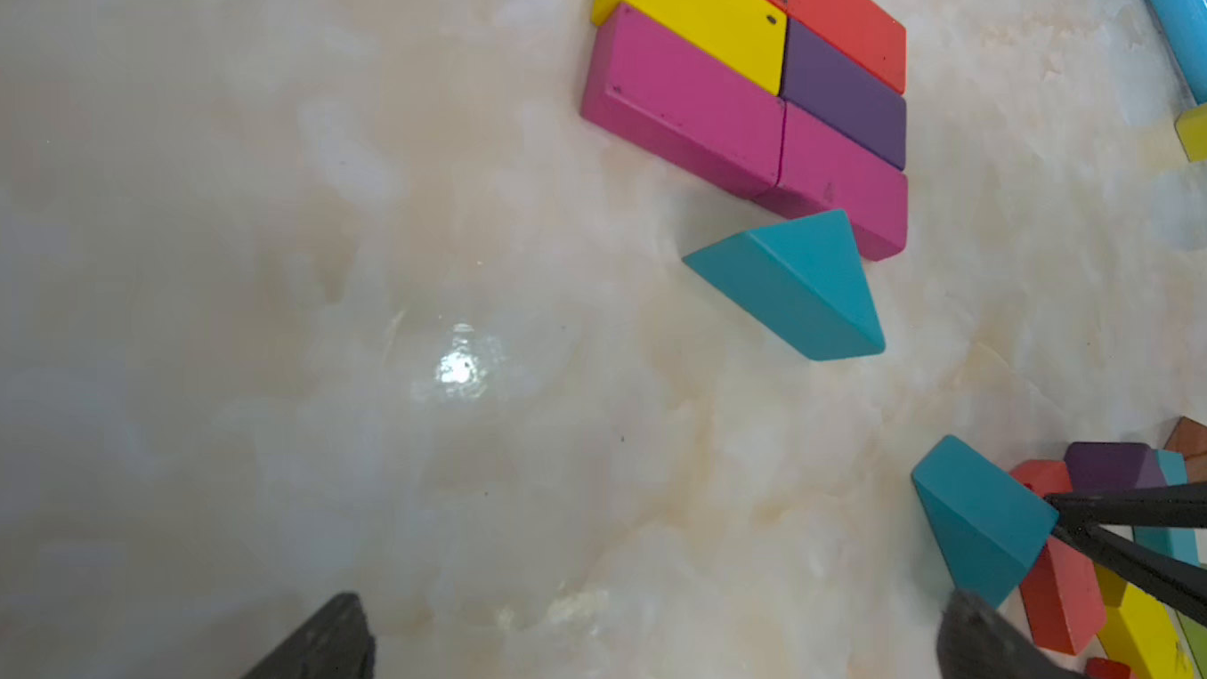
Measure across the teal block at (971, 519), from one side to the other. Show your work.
Real span ≈ 3.4 cm
Opposite edges: (944, 557), (1006, 473)
Span in pixels = √((1006 − 944)² + (557 − 473)²) = 104 px
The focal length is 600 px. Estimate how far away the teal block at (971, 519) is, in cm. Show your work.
Depth = focal length × real span / span in pixels = 600 × 3.4 / 104 = 19.6 cm
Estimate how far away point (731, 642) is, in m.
0.159
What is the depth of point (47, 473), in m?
0.097
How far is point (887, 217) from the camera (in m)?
0.204
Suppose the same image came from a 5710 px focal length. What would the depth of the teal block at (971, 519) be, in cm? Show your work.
Depth = focal length × real span / span in pixels = 5710 × 3.4 / 104 = 186.7 cm
